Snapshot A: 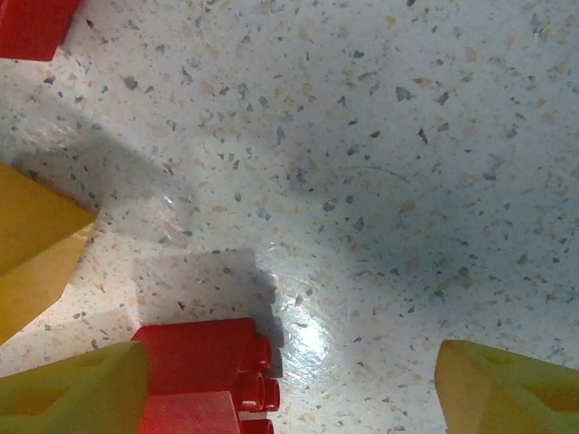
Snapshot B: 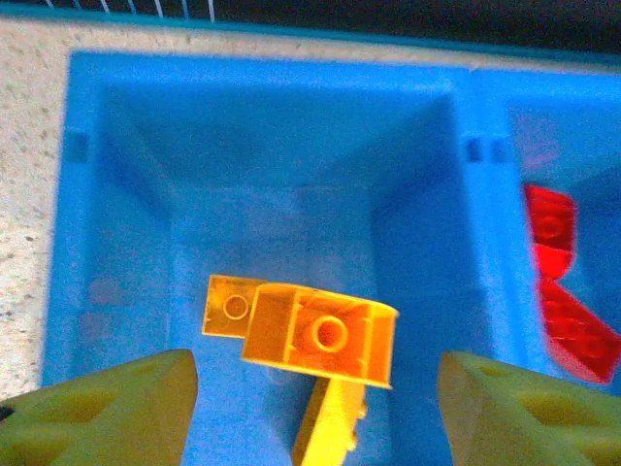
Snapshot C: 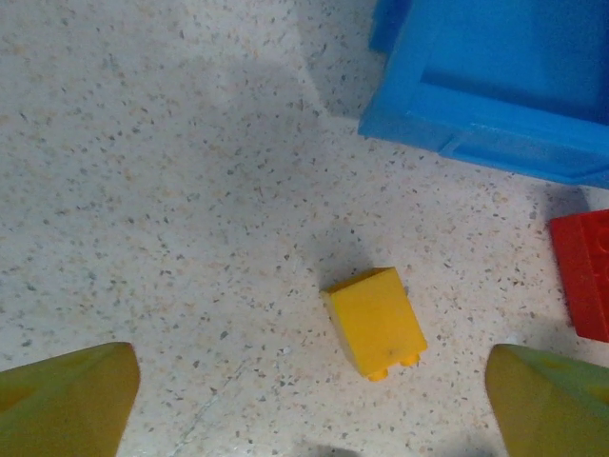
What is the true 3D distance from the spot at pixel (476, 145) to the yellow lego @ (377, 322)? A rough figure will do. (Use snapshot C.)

9 centimetres

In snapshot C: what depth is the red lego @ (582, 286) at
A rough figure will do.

19 centimetres

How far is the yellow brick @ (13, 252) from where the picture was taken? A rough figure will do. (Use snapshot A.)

8 centimetres

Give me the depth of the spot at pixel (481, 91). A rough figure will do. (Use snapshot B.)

15 centimetres

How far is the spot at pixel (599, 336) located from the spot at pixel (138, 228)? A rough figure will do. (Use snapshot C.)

23 centimetres

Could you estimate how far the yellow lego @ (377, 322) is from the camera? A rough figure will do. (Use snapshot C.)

16 centimetres

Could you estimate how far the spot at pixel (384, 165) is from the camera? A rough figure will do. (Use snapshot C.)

20 centimetres

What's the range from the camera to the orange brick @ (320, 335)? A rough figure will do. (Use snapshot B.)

15 centimetres

